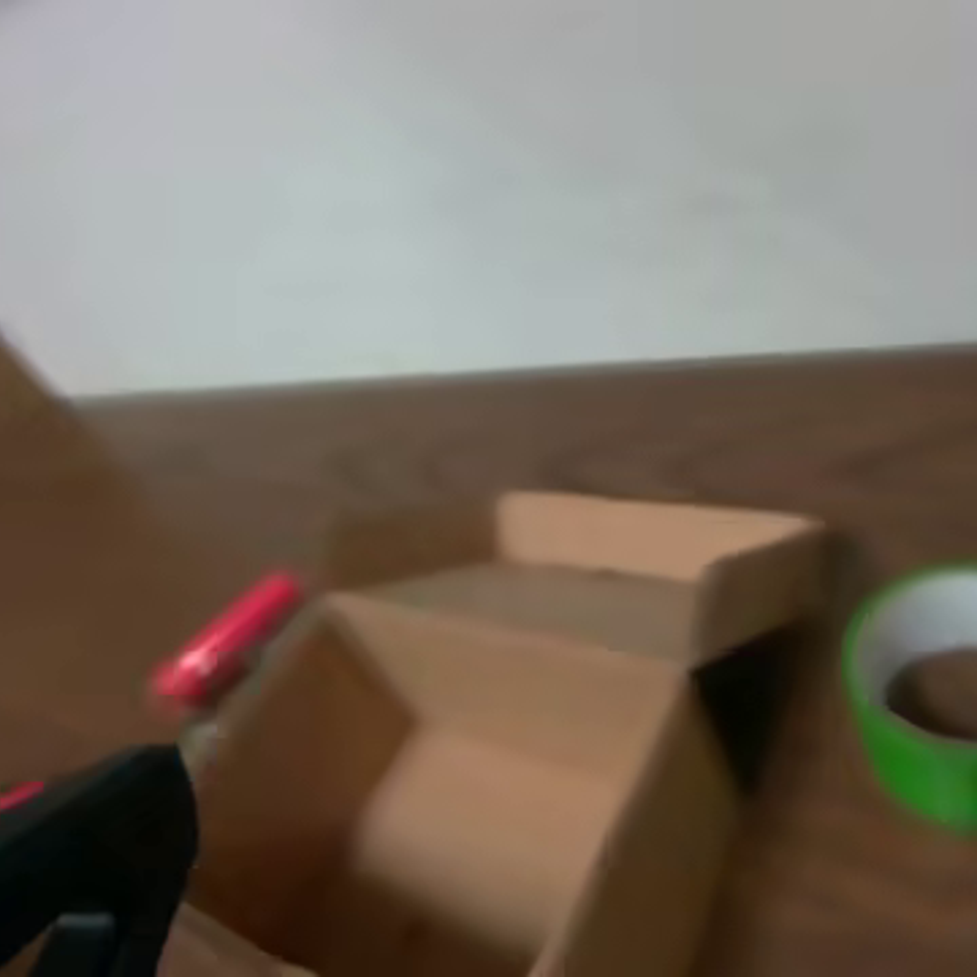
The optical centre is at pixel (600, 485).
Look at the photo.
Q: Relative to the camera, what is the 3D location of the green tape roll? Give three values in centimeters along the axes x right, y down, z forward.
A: (15.2, 5.1, 36.4)
